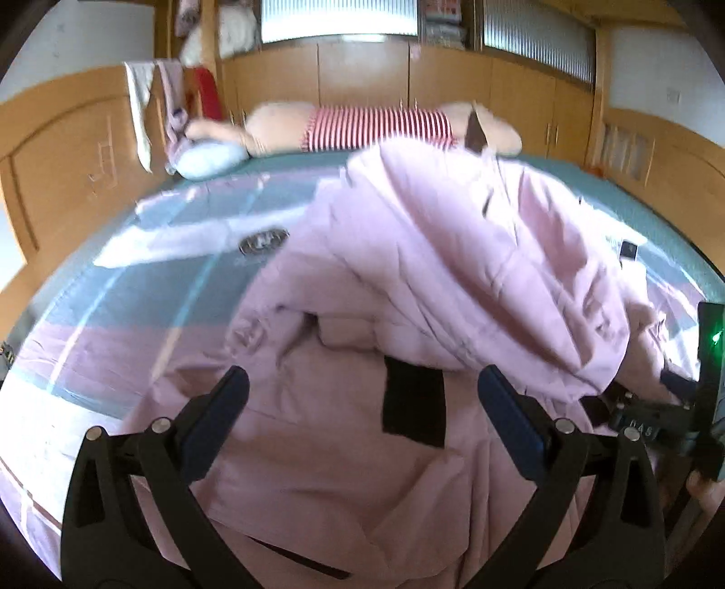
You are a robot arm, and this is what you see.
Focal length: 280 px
Query: Now find how far the surface at (x=337, y=119) is from the surface at (x=408, y=501). (Unit: mm) Tell me briefly.
Result: Best guess: 1024 mm.
Query: Now find how far the surface at (x=191, y=134) is from the surface at (x=265, y=214). (Unit: mm) Tell me briefly.
Result: Best guess: 616 mm.
Query: Now find how far the surface at (x=173, y=355) is from the surface at (x=321, y=438). (Unit: mm) Tell me briefly.
Result: Best guess: 187 mm.
Query: Estimate the distance between the camera and the surface at (x=466, y=335). (Unit: mm) Tell me briefly.
Result: Roughly 154 mm.
Query: How far from the camera would you say the surface at (x=173, y=355) is (mm)? Tell me briefly.
Result: It's roughly 223 mm from the lens.
Query: Is the distance from the camera to the surface at (x=337, y=119) greater than the distance to the surface at (x=321, y=438)?
Result: Yes
Query: Between the surface at (x=191, y=134) and the surface at (x=408, y=501), what's closest to the camera? Tell me briefly.
Result: Pretty sure it's the surface at (x=408, y=501).
Query: How far is the surface at (x=265, y=214) from where the picture was taken (mm)? Tell me briefly.
Result: Maybe 464 mm.
